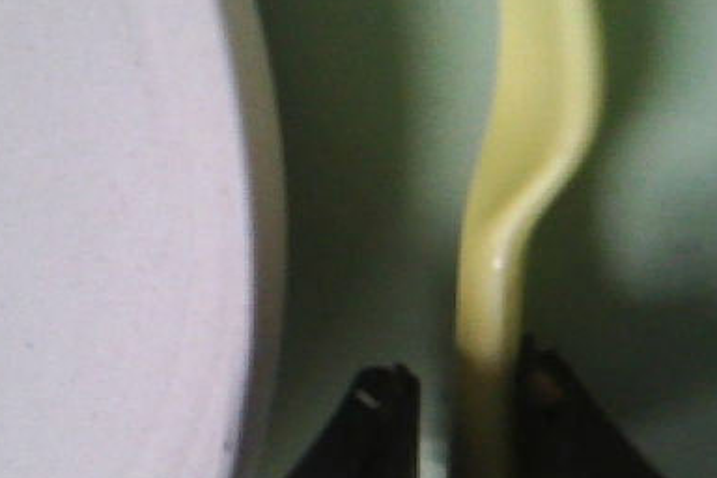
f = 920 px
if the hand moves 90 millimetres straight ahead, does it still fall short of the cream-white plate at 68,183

No.

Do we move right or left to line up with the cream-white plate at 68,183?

Left.

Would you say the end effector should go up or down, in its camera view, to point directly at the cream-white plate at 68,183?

Up.

